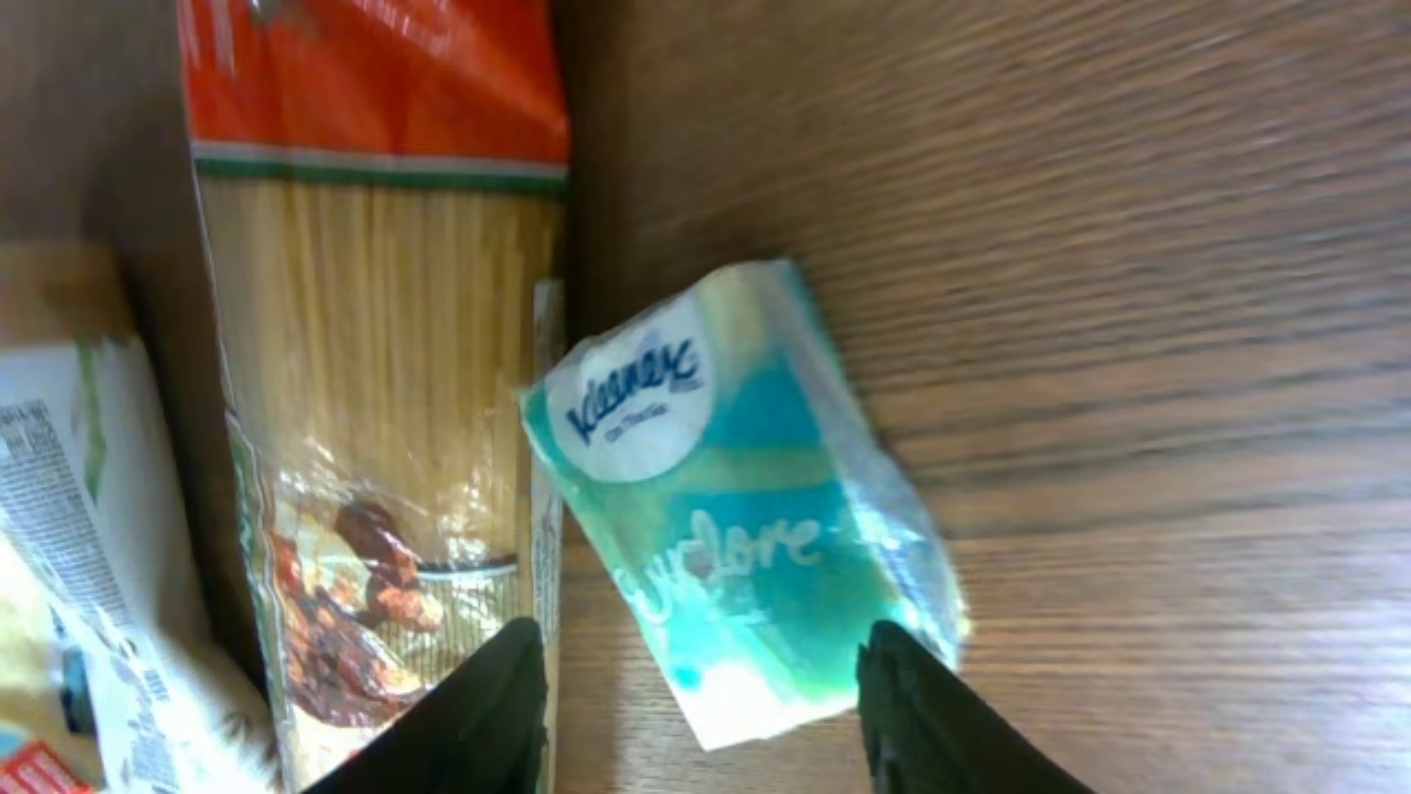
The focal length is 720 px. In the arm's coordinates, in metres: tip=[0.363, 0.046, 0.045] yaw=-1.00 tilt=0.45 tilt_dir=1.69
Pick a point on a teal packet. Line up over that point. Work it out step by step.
Teal packet: at (752, 514)
Where the gripper would land: (757, 579)
Offset right in the image ≈ -0.001 m
Offset up in the image ≈ 0.011 m
Image right, in the arm's axes = (cos(yaw), sin(yaw)) = (cos(-1.00), sin(-1.00)) = (0.540, -0.841)
Image up, in the arm's axes = (-sin(yaw), cos(yaw)) = (0.841, 0.540)
Move = offset right · image right + offset up · image up = -0.001 · (0.540, -0.841) + 0.011 · (0.841, 0.540) = (0.009, 0.007) m
Goal = tip + move = (0.363, 0.046) + (0.009, 0.007) = (0.372, 0.053) m
Length of the move = √(0.009² + 0.007²) = 0.011 m
Lined up already (within 0.02 m)? 0.011 < 0.02, so yes
